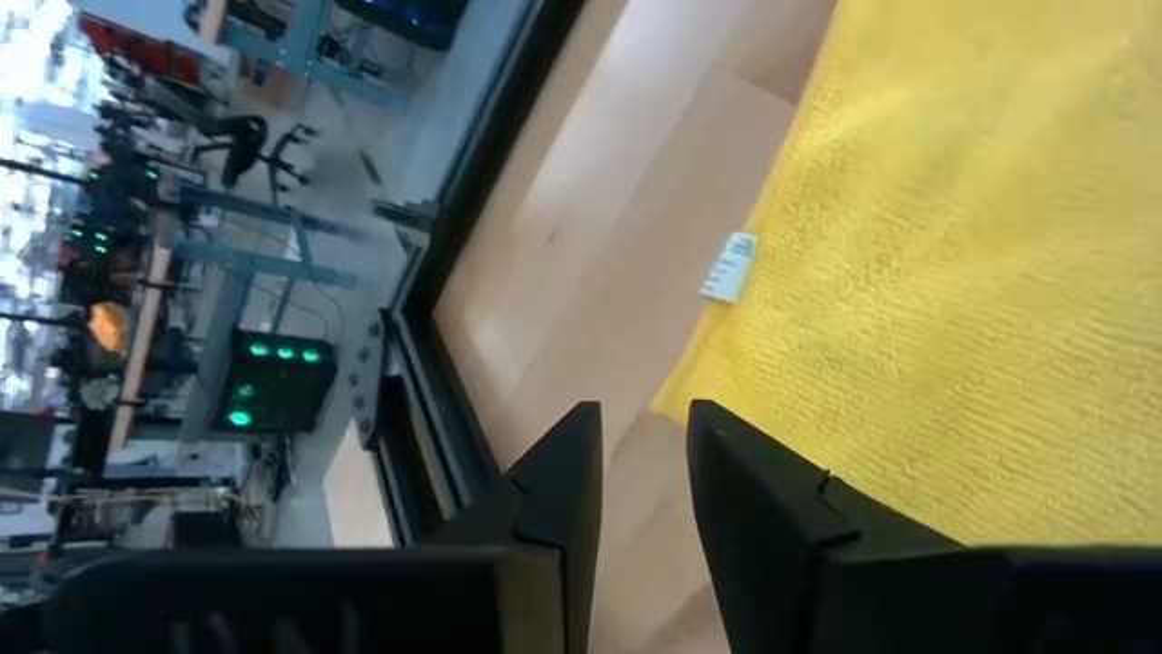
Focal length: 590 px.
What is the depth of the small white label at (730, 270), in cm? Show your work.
Actual size ~ 2.1 cm
Opposite edges: (717, 298), (749, 233)
Size in pixels = sqrt((749 - 717)**2 + (298 - 233)**2) = 72 px
Depth = focal length * actual size / size in pixels = 590 * 2.1 / 72 = 17.2 cm
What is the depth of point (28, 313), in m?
2.86
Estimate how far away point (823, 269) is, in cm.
15.6
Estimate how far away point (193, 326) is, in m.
3.06
